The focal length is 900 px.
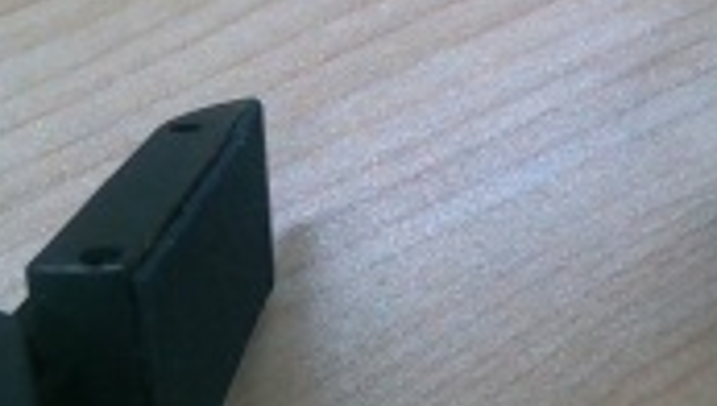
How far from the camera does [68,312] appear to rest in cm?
6.8

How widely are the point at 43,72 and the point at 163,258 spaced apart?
0.209 feet

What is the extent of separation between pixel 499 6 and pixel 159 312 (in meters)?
0.071

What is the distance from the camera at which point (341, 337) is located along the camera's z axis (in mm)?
105

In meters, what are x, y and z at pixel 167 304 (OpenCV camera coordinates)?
(-0.014, 0.008, 0.071)

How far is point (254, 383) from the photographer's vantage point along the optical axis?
0.104m

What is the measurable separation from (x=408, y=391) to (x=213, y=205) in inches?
1.38

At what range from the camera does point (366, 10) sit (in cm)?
12.3

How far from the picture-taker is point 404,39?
0.121m

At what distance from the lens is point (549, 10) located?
4.76 inches

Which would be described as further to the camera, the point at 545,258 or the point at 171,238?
the point at 545,258

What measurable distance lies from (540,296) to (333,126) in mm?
34

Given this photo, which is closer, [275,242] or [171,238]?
[171,238]

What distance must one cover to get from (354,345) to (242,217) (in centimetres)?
2.5

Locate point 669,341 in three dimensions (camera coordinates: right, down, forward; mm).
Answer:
(36, 16, 102)

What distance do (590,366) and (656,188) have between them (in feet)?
0.079

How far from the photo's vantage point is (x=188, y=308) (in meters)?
0.076

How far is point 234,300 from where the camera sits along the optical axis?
0.284 ft

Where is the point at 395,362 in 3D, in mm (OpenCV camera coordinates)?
(5, 18, 104)

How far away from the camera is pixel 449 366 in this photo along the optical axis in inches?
4.05
